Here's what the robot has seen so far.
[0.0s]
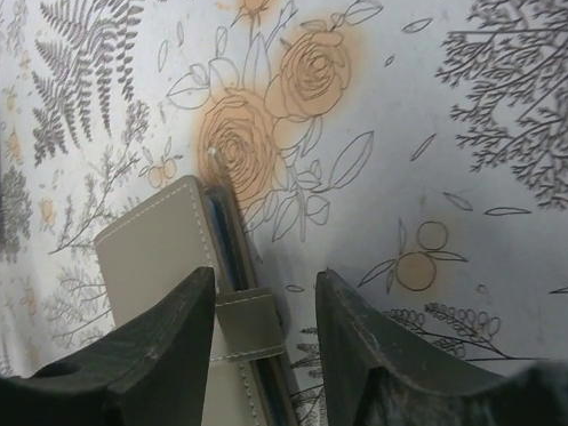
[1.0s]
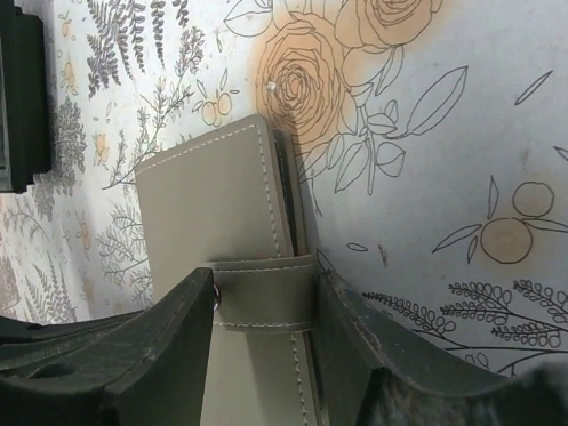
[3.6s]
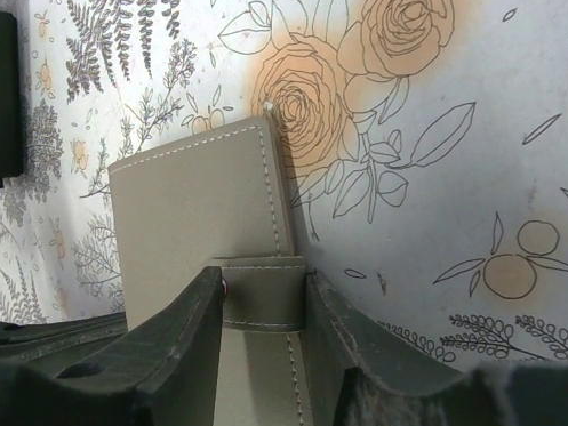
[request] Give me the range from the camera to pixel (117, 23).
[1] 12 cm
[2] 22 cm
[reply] 2
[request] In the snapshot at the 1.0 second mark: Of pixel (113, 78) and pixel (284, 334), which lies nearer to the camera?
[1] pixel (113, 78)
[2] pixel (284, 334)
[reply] 2
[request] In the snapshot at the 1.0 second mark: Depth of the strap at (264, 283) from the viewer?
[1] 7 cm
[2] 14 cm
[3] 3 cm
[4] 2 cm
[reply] 2
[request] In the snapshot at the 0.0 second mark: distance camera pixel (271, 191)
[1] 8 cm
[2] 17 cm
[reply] 2
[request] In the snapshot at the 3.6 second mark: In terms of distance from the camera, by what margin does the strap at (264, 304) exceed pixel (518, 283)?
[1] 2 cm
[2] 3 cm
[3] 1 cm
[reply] 2
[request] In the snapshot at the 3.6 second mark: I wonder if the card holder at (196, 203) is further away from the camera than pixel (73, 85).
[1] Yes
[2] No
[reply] 2
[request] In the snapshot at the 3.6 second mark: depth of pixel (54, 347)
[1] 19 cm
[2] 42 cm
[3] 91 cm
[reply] 1
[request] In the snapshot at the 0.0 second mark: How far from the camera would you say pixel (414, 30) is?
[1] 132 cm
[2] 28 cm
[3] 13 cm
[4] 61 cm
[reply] 3
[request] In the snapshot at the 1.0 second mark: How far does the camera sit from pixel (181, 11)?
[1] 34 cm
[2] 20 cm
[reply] 2
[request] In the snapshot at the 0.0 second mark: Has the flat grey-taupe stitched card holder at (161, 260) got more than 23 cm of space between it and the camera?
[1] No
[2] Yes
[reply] 1
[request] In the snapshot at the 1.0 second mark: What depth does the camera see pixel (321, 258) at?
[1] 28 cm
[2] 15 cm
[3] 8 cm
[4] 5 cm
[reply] 2
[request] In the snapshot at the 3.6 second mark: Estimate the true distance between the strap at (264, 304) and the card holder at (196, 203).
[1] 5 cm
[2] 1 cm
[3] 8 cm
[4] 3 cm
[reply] 1
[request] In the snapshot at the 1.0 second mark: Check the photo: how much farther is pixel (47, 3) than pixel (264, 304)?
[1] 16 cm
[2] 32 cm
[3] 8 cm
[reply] 1
